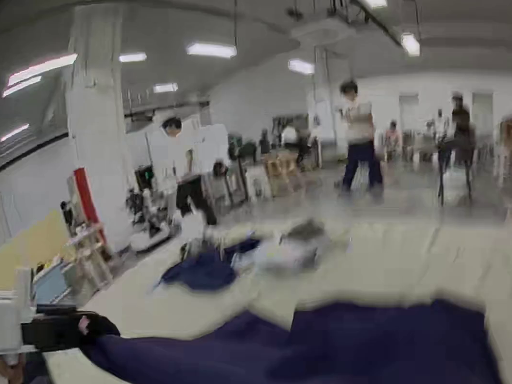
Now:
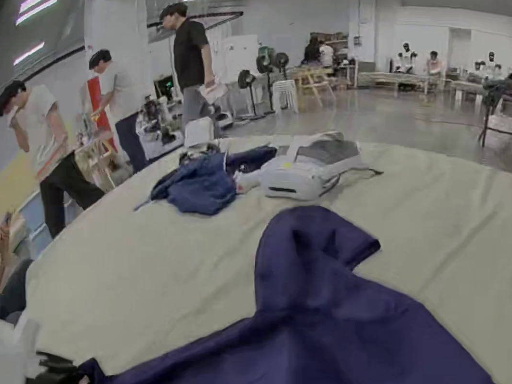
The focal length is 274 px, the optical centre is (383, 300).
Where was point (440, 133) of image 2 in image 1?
[403, 198]
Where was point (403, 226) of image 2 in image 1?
[367, 281]
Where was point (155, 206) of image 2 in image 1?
[168, 289]
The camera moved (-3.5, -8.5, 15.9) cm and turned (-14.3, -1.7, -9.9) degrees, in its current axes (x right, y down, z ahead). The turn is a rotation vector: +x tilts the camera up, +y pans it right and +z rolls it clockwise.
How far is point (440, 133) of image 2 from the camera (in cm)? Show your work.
In image 1: (403, 198)
Lens distortion: too large to triangulate
Depth ≈ 288.4 cm
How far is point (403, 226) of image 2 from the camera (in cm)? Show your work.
In image 1: (367, 281)
Lens distortion: small
Corrected for the turn = (367, 281) rotated by (14.3, 1.7, 9.9) degrees = (384, 208)
Shift in x = 384 − 403 = -19 px
Pixels from centre = 384 − 383 = 1 px
Depth = (focal length × move right − pixels from centre × move ahead) ÷ shift = (274 × (-3.5) − 1 × 15.9) ÷ (-19) = (-959 − 15.9) ÷ (-19) = -974.9 ÷ (-19) = 51.3 cm
